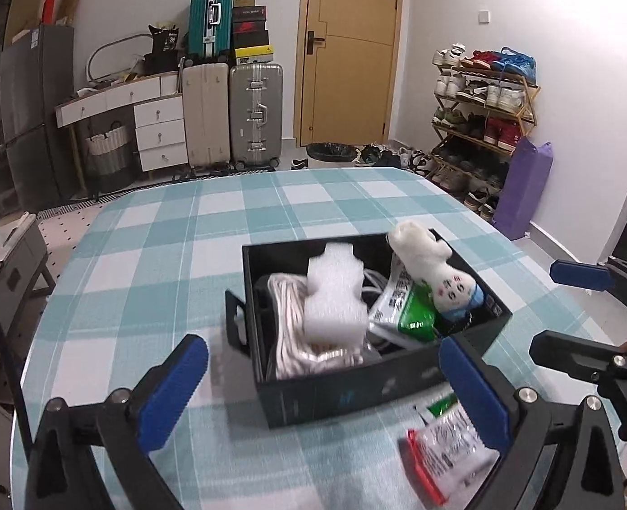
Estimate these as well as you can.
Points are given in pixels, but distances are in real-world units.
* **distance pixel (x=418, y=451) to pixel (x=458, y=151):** 1.77 metres
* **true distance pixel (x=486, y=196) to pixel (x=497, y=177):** 0.16 metres
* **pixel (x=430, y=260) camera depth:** 0.19 metres
